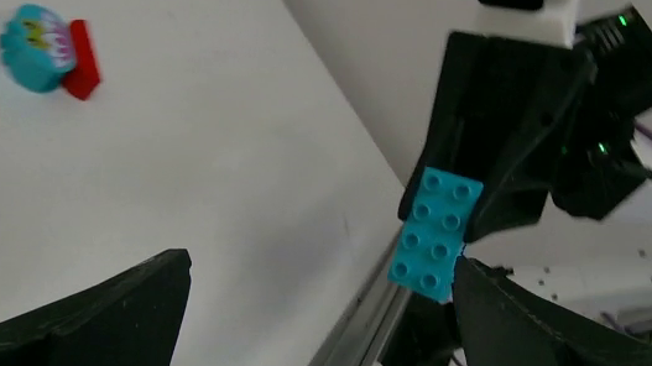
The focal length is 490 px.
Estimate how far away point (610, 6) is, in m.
0.670
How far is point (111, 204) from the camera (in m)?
0.398
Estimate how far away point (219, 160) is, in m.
0.523
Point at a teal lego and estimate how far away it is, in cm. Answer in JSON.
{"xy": [429, 246], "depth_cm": 25.1}
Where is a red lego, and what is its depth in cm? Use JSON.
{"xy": [83, 79], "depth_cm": 40.0}
